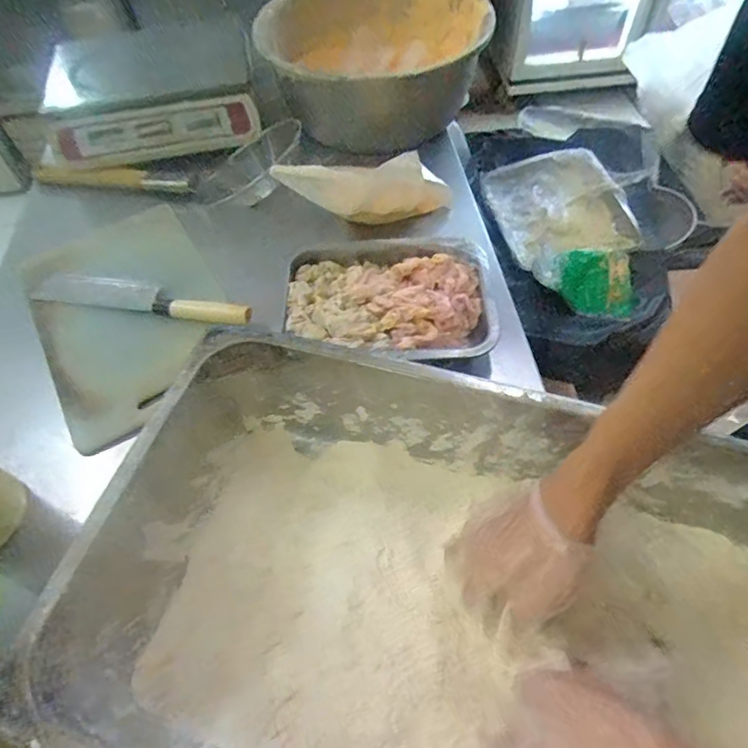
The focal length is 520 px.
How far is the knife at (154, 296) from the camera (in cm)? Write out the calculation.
Opposite edges: (40, 283), (252, 313)
Physical size across the view ~ 28.9 cm
Size in the image = sqrt((252 - 40)**2 + (313 - 283)**2) = 214 px
Depth = focal length * physical size / size in the image = 520 * 28.9 / 214 = 70.2 cm
